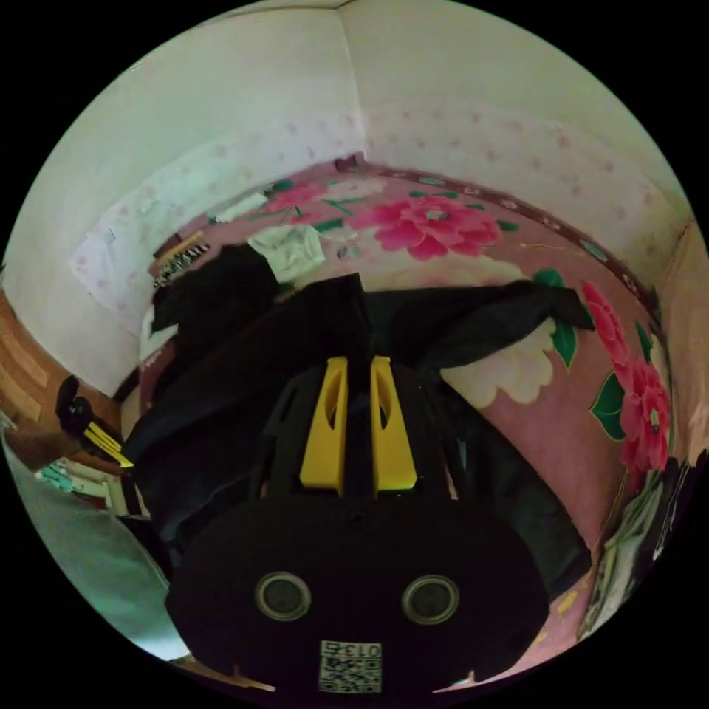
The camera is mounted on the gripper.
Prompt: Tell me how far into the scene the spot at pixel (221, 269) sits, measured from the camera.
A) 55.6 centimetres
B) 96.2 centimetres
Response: A)

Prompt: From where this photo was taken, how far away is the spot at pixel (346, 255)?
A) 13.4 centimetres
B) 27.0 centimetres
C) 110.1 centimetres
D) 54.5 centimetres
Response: D)

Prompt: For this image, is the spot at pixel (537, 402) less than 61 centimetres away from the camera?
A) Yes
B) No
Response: A)

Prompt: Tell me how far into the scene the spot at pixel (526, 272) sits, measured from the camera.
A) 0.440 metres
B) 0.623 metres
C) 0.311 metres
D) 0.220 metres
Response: A)

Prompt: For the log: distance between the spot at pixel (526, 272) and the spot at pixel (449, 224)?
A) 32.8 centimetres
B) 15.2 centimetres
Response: A)

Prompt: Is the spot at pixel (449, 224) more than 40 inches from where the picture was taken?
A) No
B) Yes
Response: A)

